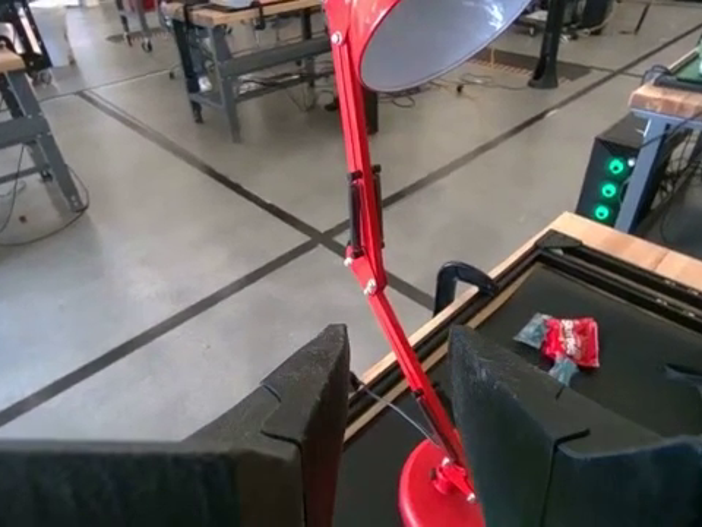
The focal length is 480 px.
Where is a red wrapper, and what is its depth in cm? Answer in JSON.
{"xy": [569, 343], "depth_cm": 64.6}
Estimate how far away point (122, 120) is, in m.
3.971
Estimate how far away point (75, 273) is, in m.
2.321
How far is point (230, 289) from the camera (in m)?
2.173
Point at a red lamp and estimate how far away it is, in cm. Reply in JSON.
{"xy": [401, 38], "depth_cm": 28.4}
